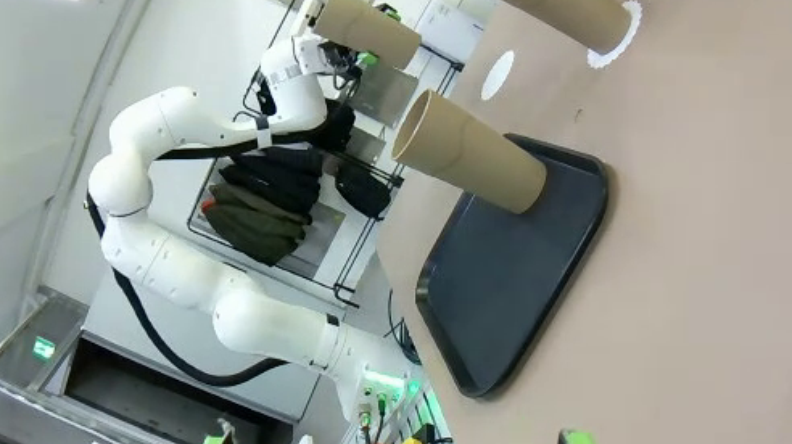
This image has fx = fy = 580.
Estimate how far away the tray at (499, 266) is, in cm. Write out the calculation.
True size ≈ 26.6 cm
Opposite edges: (445, 360), (567, 150)
Size in pixels = √((567 - 445)² + (360 - 150)²) = 243 px
Depth = focal length × true size / size in pixels = 580 × 26.6 / 243 = 63.5 cm
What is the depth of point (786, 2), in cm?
34.0
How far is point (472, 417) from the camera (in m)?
0.557
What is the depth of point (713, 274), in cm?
34.2
